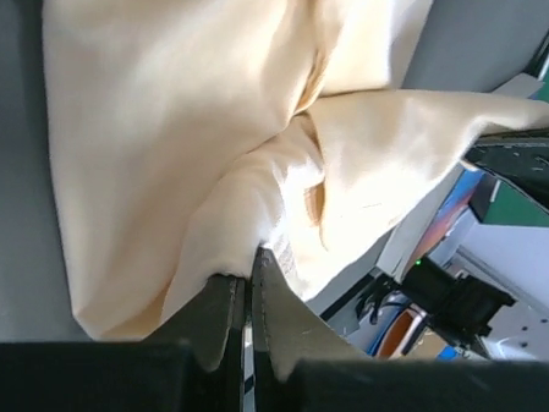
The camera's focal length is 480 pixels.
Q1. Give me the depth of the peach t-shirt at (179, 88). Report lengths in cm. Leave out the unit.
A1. 14.4

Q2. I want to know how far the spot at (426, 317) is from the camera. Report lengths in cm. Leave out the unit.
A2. 63.4

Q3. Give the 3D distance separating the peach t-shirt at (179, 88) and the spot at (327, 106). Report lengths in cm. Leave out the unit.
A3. 7.3

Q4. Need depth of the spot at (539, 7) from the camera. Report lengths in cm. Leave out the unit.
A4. 40.6

